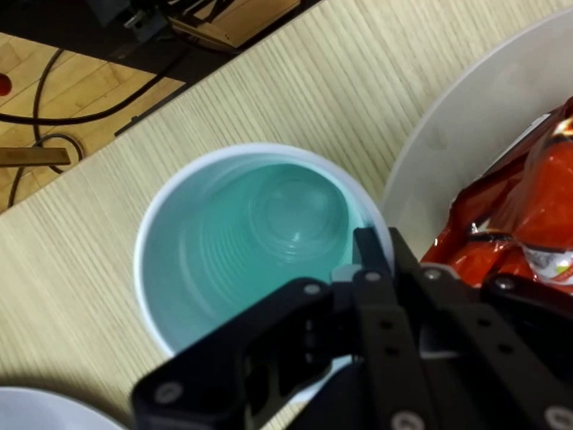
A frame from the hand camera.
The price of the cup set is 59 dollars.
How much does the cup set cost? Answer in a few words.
59 dollars
how far apart the white bowl at 438,162 and the spot at pixel 569,312
15 centimetres
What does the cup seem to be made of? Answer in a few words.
Thin plastic
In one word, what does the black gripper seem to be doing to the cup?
Grasping
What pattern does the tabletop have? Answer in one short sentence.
It has fine, streaky lines like pale wood grain.
Work out how far the spot at pixel 381,67 is from the camera's viewpoint.
24 centimetres
So which is further, the spot at pixel 186,272 or the spot at pixel 36,92?
the spot at pixel 36,92
